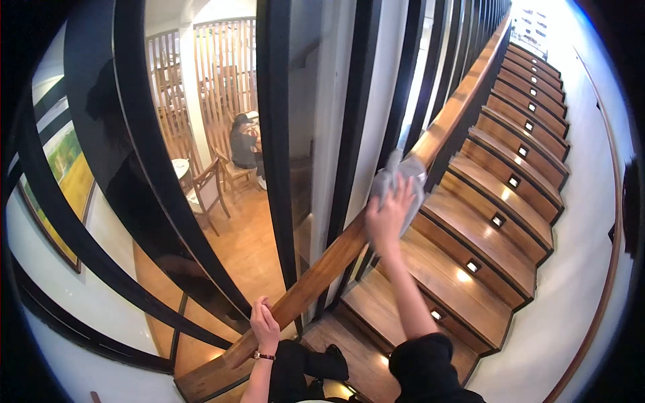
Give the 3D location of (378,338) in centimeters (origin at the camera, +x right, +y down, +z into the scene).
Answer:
(33.4, 79.7, 101.6)

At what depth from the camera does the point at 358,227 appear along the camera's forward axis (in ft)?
1.520

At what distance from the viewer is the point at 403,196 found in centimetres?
44.0

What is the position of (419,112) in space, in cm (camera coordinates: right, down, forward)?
(28.2, -26.7, 50.9)

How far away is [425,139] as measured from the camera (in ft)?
1.610

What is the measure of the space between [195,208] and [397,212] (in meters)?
2.556

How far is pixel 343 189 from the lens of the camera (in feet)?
1.454

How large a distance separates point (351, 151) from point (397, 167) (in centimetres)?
15.8

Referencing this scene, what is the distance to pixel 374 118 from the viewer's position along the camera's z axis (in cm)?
45.2

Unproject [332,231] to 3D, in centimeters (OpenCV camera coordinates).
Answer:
(2.6, 6.9, 53.6)

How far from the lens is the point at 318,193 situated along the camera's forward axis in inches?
18.42

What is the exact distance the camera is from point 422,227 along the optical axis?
1.146 metres

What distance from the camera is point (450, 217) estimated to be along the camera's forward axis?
107.5cm

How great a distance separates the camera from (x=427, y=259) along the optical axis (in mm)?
1108

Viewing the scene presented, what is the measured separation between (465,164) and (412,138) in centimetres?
98.2

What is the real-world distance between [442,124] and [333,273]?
0.502 meters

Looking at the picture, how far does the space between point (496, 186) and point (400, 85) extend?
1.300 meters

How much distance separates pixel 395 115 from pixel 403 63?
0.396ft
